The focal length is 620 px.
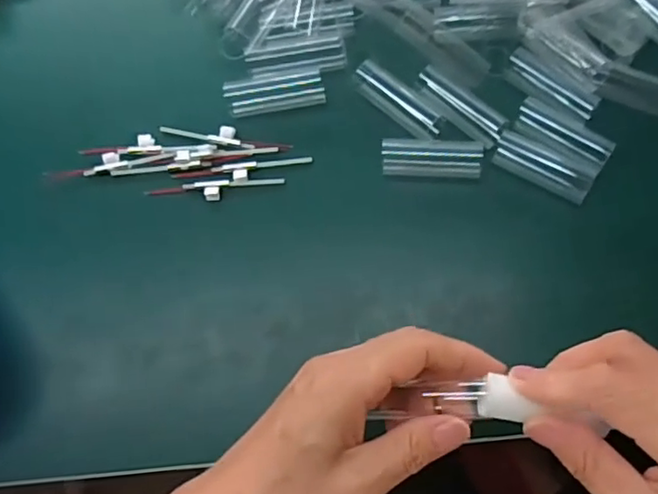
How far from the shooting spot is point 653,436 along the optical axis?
8.50 inches

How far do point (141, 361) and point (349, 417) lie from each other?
159 millimetres

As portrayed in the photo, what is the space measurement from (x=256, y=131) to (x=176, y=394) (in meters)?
0.162

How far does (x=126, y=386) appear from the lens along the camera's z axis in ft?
1.179

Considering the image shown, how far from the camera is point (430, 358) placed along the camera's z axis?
0.266 metres

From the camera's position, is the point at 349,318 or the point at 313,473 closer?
the point at 313,473

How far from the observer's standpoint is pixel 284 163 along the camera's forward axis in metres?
0.380

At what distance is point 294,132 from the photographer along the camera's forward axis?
38.5 cm

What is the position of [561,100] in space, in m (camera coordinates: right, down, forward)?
(0.141, -0.088, 0.360)

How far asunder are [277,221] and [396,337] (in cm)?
13.3

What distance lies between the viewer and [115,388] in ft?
1.181

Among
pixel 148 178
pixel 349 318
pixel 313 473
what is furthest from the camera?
pixel 148 178

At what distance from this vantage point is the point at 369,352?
261 millimetres

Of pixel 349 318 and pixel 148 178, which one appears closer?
pixel 349 318

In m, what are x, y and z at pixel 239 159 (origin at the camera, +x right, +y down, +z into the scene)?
(-0.051, -0.052, 0.384)

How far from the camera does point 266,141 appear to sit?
0.386m

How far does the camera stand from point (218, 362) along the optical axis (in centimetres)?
35.5

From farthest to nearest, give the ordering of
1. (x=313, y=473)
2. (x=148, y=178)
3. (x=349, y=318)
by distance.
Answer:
(x=148, y=178), (x=349, y=318), (x=313, y=473)

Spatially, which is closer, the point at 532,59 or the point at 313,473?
the point at 313,473

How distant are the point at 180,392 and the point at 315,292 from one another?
0.093 m

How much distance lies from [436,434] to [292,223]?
0.159 m

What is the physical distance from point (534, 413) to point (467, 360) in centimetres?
3.7

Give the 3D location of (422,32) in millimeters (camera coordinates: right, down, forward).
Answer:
(58, -127, 367)
